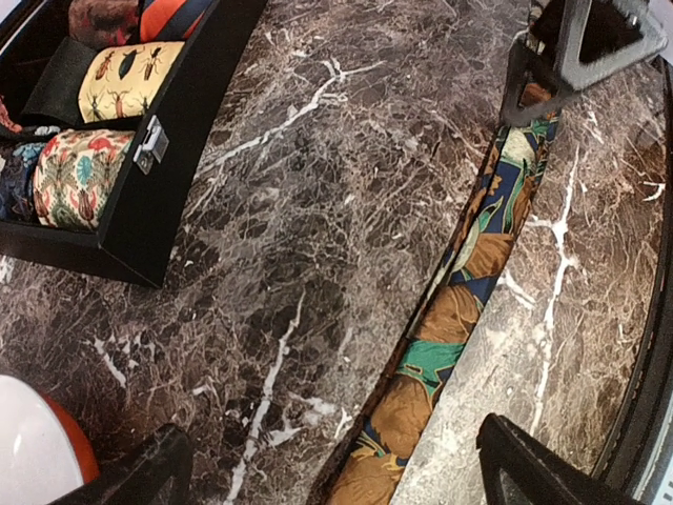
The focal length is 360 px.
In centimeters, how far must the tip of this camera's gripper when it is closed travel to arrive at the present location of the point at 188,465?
4.5

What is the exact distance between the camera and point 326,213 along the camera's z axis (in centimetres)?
23.8

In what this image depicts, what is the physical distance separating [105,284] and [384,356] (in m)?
0.192

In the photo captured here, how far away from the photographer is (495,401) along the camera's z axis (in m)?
0.195

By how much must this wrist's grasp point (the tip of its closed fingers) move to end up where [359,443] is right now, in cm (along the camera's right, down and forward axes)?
(1.5, 4.8, 8.3)

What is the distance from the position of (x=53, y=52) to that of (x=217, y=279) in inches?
12.85

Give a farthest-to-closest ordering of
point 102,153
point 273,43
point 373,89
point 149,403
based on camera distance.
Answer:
point 273,43, point 373,89, point 149,403, point 102,153

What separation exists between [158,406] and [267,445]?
0.072 meters

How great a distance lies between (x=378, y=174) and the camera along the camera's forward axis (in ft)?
0.816

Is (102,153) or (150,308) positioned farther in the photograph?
(150,308)

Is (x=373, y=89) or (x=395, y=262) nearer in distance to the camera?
(x=395, y=262)

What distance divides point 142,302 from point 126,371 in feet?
0.154

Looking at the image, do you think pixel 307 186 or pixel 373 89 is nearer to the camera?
pixel 307 186

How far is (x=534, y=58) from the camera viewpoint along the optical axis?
0.219 meters

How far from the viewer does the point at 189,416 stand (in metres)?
0.191

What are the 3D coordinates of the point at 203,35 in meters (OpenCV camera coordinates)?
(-0.086, -0.151, 0.208)

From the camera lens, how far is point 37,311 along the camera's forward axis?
20.8cm

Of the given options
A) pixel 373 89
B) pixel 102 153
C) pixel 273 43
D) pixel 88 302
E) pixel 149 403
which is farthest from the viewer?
pixel 273 43

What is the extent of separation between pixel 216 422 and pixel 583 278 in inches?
10.68

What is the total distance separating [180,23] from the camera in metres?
0.227

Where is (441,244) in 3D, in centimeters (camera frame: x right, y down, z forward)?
(7.5, -0.6, 23.1)

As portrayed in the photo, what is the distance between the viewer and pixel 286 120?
26.5 cm

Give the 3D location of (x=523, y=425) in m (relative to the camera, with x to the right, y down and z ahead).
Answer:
(0.125, 0.109, 0.189)

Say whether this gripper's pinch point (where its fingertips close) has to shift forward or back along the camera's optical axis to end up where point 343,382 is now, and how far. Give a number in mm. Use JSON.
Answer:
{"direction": "forward", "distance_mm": 108}

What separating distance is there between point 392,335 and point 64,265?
0.227 meters

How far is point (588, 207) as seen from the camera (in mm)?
244

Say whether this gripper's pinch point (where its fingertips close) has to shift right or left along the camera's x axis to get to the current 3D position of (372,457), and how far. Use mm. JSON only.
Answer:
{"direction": "right", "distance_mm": 22}
